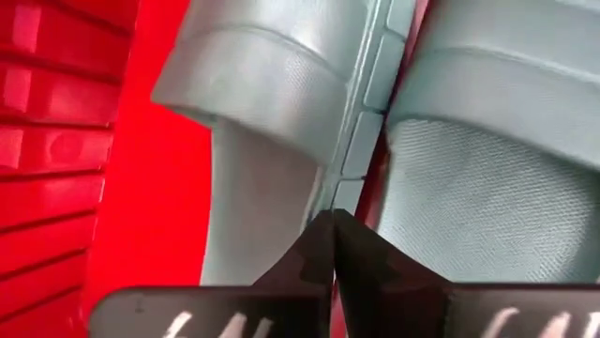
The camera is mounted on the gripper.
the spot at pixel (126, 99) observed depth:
200 millimetres
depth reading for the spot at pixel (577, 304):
35 millimetres
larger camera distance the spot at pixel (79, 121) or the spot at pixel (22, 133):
the spot at pixel (79, 121)
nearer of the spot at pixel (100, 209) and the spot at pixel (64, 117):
the spot at pixel (64, 117)
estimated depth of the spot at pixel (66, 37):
160 millimetres
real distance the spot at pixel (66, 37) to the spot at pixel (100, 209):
115 millimetres
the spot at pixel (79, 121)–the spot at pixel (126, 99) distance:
31 millimetres
